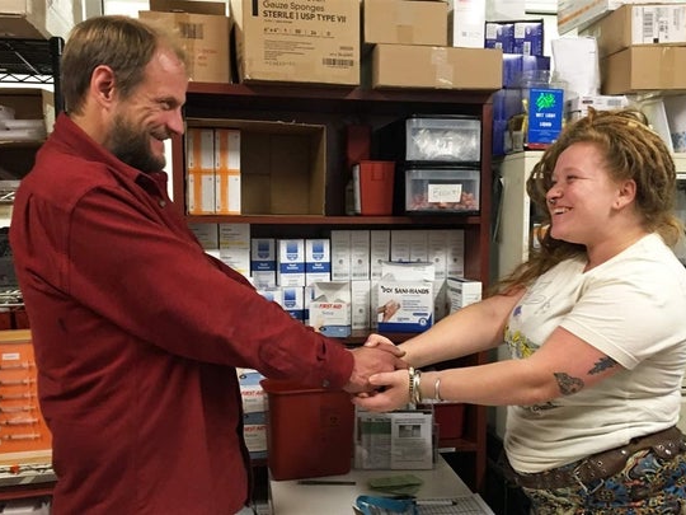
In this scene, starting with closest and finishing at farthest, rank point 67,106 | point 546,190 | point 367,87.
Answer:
point 67,106
point 546,190
point 367,87

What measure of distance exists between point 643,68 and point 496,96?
50 cm

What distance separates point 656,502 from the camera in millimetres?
1407

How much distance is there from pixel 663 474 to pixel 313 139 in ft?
5.03

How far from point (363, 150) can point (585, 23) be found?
1.02 m

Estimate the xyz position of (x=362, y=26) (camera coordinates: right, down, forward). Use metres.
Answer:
(0.06, -0.73, 2.00)

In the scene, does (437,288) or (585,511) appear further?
(437,288)

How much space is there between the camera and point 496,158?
2.29 metres

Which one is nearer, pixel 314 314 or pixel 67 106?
pixel 67 106

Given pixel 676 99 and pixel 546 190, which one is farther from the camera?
pixel 676 99

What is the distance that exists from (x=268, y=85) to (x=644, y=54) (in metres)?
1.28

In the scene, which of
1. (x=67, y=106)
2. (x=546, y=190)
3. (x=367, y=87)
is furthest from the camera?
(x=367, y=87)

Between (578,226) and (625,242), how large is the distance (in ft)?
0.38

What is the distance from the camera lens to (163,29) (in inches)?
54.0

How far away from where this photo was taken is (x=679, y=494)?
1419 mm

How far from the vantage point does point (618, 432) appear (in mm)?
1410

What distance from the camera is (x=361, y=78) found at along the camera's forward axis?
2100 mm

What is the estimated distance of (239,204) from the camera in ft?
6.86

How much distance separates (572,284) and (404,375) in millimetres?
485

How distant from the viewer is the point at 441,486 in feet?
6.61

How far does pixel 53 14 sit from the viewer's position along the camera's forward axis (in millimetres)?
1863

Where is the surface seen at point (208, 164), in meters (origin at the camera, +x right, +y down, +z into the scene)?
(-0.43, -0.30, 2.07)

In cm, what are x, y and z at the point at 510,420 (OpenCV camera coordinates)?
(45, 44, 167)
